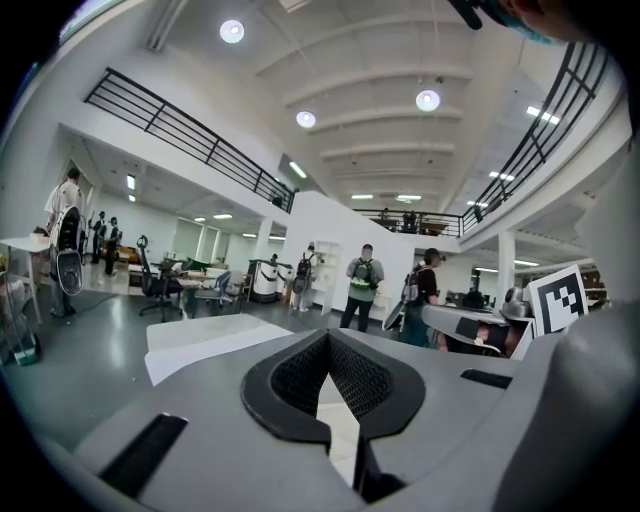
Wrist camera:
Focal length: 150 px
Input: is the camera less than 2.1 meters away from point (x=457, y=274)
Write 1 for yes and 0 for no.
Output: 0
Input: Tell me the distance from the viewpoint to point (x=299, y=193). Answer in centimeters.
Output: Roughly 502.8 centimeters.
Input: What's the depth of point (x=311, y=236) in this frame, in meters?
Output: Roughly 4.546 meters.
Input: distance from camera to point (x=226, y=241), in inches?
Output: Roughly 284.2 inches.
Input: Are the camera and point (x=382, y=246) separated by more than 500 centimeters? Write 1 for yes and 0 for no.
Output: 0
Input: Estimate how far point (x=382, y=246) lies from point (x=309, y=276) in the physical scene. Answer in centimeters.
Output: Roughly 204.7 centimeters.
